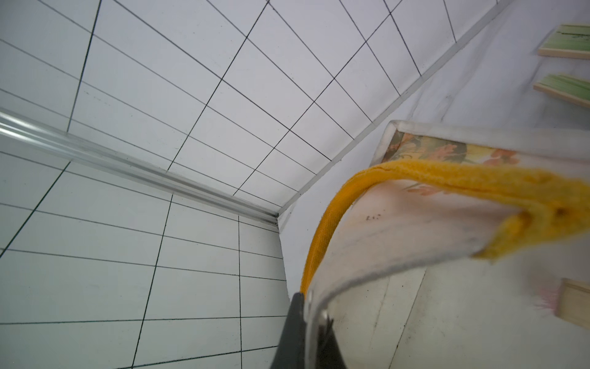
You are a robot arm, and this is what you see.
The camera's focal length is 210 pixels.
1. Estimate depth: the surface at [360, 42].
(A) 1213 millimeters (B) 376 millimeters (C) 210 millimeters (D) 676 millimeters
B
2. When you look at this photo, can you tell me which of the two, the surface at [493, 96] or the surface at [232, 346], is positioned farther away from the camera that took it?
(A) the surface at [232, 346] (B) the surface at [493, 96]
A
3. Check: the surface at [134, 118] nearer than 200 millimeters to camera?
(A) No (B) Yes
A
